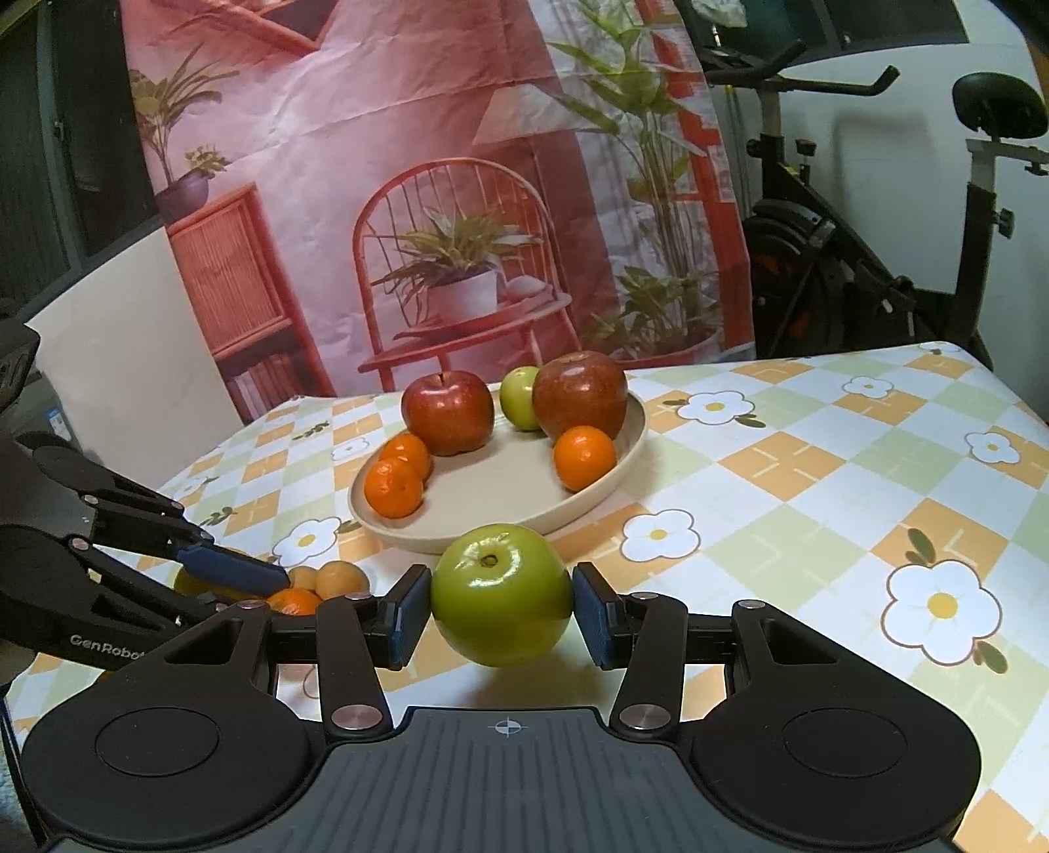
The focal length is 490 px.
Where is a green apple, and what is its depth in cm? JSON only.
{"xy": [501, 597], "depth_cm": 12.8}
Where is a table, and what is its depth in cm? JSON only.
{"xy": [819, 499], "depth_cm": 20.6}
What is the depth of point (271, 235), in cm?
78.6
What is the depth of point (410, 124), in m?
0.770
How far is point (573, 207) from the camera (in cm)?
92.0
